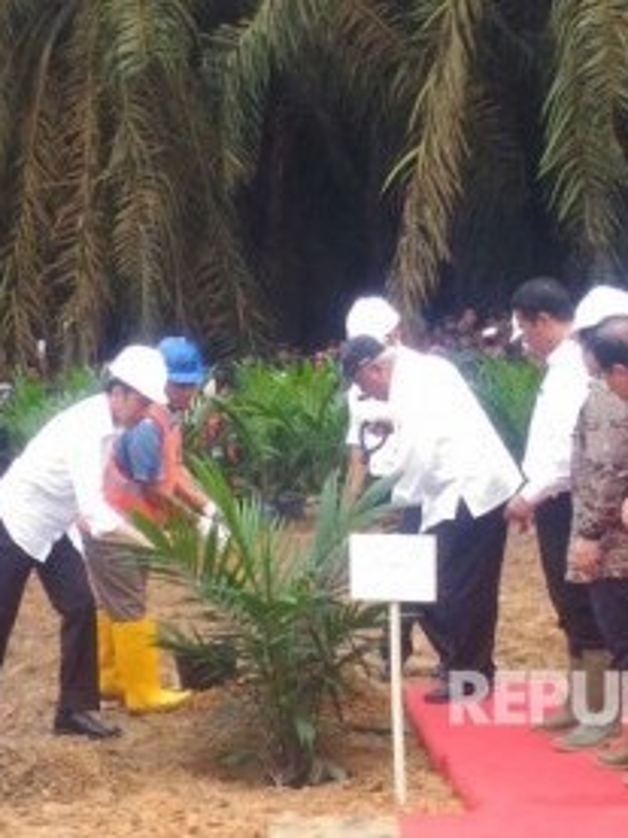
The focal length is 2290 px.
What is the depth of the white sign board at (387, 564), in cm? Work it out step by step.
Edge pixels: (348, 568), (436, 568)
Real span: about 29.3 cm
Span in pixels = 436 - 348 = 88 px
Depth = focal length * real span / span in pixels = 2290 * 29.3 / 88 = 762.5 cm
